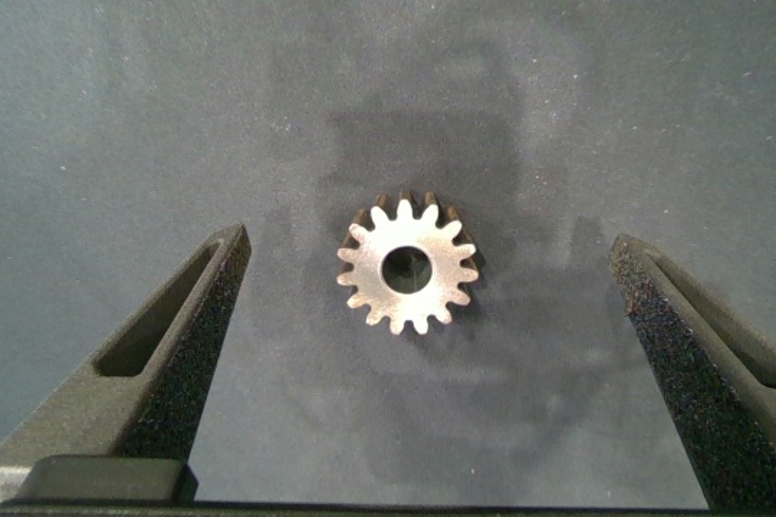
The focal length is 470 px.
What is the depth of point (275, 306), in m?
0.172
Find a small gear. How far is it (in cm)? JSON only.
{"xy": [408, 267], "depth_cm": 15.0}
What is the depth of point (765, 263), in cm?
16.0
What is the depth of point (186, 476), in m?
0.064
